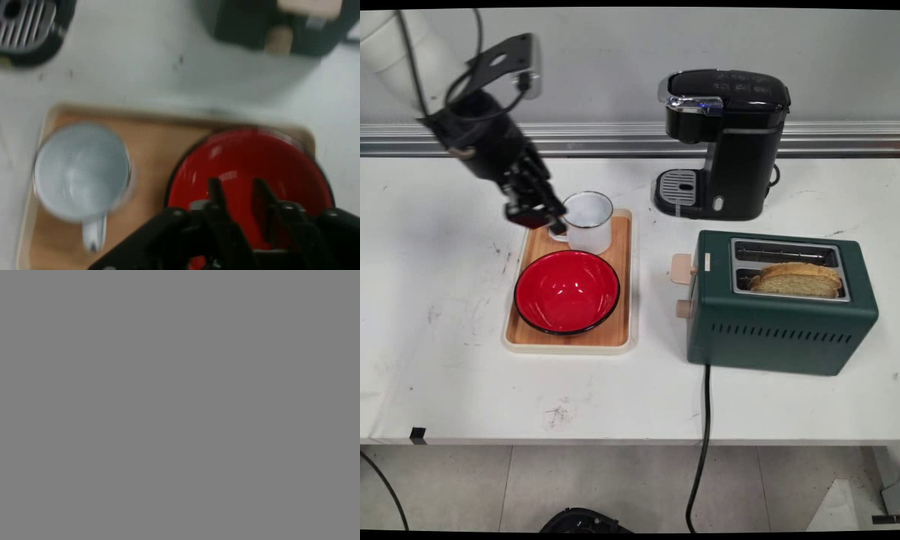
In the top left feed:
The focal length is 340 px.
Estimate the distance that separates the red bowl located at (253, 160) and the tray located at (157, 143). About 11.0 centimeters.
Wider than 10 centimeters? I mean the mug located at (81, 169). No.
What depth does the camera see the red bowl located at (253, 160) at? About 35.9 centimeters.
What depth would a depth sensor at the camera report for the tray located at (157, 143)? About 39.2 centimeters.
